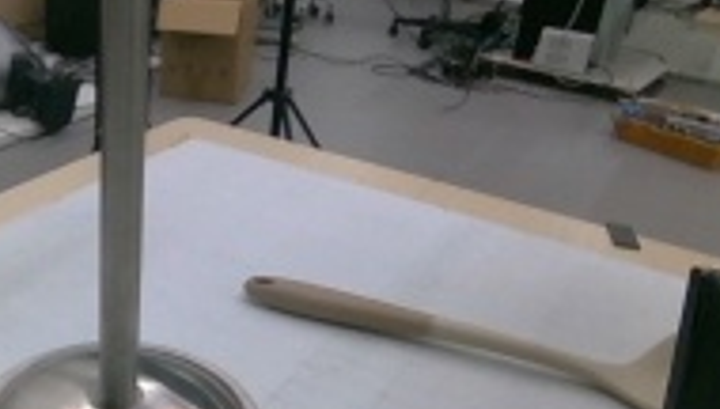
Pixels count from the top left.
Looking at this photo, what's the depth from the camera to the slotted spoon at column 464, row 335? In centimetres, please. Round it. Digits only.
53
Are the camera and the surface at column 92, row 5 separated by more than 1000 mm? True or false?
true
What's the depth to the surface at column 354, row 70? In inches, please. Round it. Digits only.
142
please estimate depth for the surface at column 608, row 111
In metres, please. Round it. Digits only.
3.48
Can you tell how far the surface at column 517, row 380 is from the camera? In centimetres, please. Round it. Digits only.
51
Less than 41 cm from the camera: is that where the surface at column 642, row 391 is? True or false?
false
